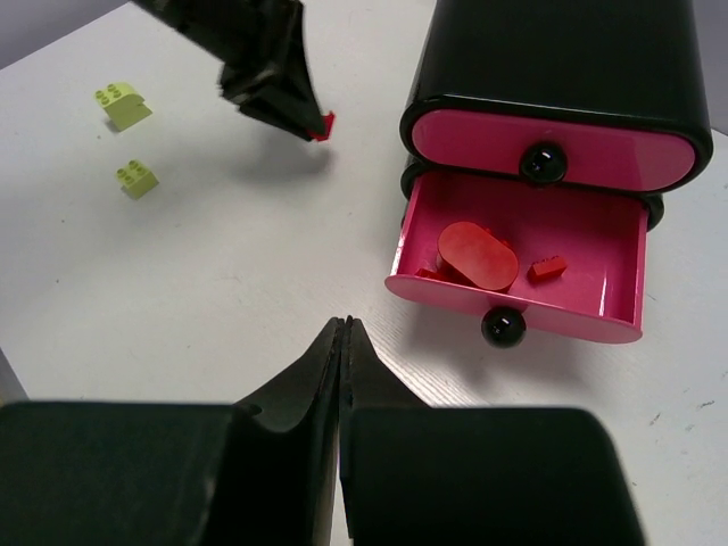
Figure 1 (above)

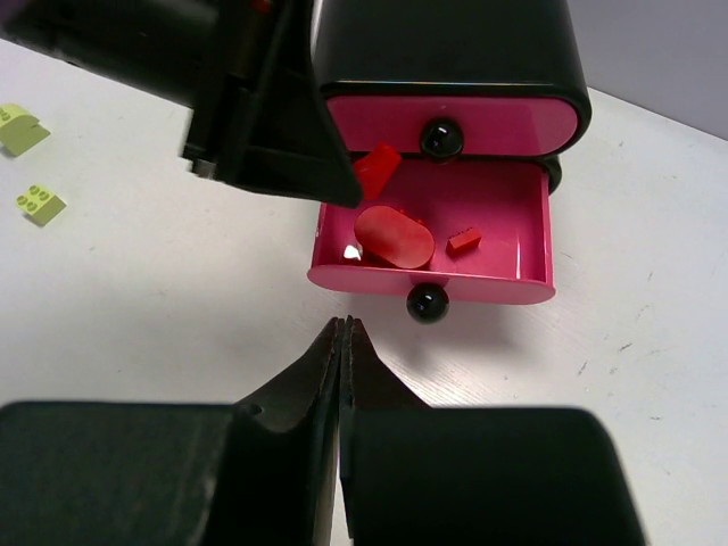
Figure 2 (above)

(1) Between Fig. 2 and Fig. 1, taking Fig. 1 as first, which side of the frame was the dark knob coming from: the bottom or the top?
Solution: The top
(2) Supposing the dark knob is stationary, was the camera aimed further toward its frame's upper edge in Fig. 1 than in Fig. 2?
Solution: No
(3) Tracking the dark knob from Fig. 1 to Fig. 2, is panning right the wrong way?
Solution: Yes
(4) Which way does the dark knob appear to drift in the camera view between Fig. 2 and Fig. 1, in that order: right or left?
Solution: Right
